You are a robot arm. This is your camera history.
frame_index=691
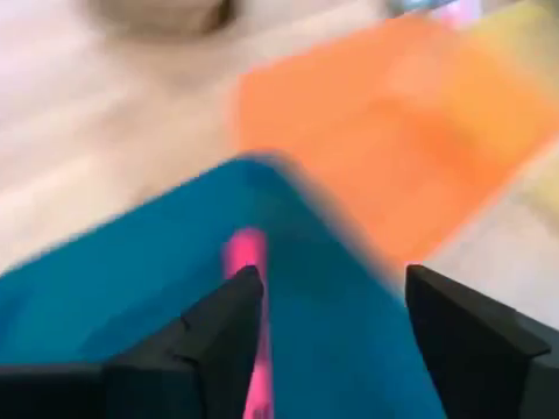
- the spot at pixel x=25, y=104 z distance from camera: 248mm.
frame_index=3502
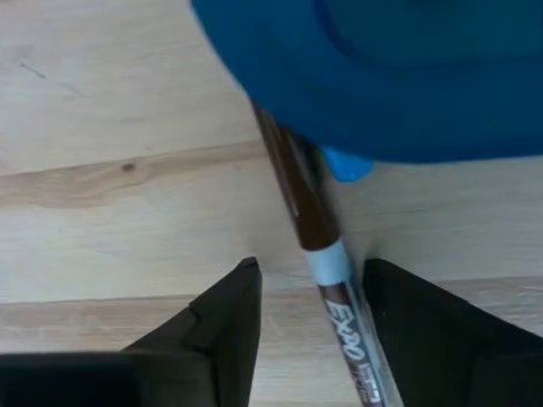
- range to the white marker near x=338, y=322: 104mm.
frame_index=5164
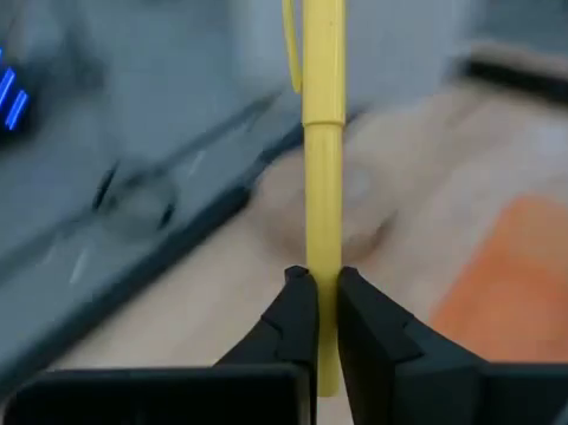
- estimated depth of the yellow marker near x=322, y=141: 95mm.
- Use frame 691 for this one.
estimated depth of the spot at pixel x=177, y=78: 284mm.
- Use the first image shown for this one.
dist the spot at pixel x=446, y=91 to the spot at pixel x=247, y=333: 283mm.
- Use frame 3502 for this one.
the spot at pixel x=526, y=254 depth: 95mm.
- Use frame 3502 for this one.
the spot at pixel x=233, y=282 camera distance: 88mm.
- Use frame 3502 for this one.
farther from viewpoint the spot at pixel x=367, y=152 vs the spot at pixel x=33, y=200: The spot at pixel x=33, y=200.
